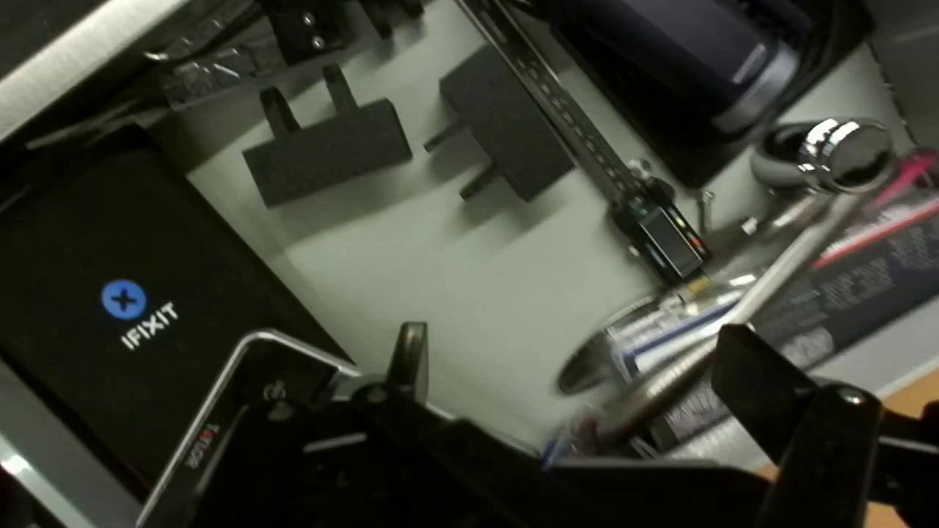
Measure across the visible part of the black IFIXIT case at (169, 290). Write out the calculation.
True span ≈ 13.0 cm
Edge pixels: (55, 396), (232, 232)
Span in the image = √((232 − 55)² + (396 − 232)²) = 241 px
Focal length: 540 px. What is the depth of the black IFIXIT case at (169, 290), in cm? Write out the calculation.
Distance = focal length × true span / span in the image = 540 × 13.0 / 241 = 29.1 cm
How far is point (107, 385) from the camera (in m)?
0.291
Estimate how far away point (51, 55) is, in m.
0.219
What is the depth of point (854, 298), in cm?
30.0
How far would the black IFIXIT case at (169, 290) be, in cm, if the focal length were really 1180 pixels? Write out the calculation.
Distance = focal length × true span / span in the image = 1180 × 13.0 / 241 = 63.7 cm
